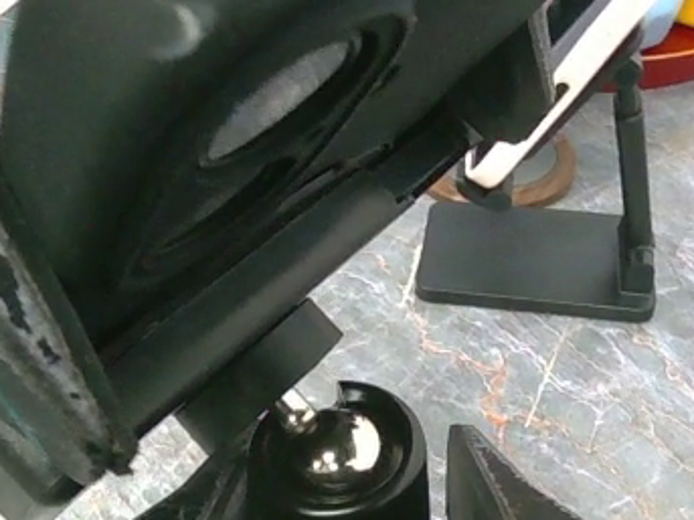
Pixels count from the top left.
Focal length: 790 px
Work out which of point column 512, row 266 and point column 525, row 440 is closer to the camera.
Point column 525, row 440, I think.
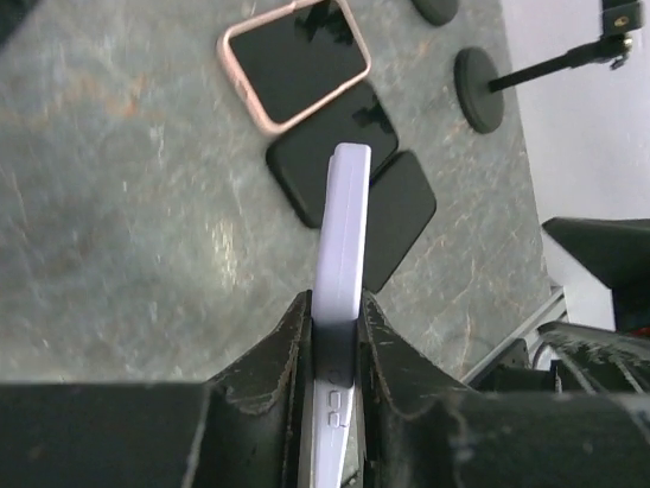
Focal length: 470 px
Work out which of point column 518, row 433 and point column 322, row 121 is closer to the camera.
Point column 518, row 433, I think.
